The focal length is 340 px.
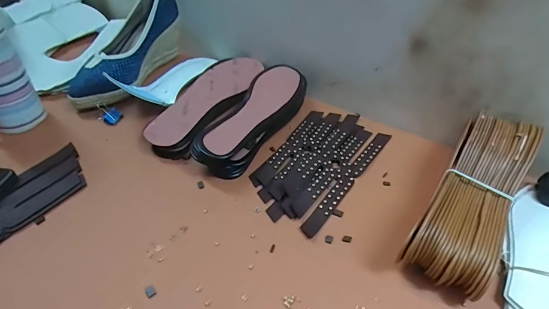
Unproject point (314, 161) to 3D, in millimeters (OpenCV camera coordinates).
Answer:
(53, 10, 442)

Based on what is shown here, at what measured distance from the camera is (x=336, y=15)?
505 millimetres

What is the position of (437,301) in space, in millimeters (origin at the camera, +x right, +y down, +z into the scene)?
(165, 149, 341)

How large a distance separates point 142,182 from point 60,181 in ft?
0.309

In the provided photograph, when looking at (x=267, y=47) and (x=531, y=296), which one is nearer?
(x=531, y=296)

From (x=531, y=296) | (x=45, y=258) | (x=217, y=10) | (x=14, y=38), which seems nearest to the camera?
(x=531, y=296)

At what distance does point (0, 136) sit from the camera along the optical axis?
0.451 meters

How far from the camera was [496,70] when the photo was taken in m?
0.424

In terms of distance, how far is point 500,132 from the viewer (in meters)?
0.405

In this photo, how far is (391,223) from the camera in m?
0.403

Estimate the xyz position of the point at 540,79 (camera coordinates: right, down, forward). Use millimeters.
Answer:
(319, -89, 404)

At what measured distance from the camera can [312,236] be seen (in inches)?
15.14

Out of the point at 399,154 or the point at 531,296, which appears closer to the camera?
the point at 531,296

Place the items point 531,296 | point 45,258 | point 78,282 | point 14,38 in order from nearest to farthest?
1. point 531,296
2. point 45,258
3. point 78,282
4. point 14,38

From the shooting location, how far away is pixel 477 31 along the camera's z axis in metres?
0.407

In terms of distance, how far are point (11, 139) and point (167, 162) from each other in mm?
220

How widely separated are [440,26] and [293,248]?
12.71 inches

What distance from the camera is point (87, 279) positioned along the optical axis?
0.425m

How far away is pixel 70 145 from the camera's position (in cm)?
43.4

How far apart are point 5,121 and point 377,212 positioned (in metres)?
0.484

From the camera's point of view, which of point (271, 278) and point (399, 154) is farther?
point (399, 154)

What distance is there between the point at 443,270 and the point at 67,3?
2.384 ft

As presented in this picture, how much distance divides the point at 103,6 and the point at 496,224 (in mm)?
744
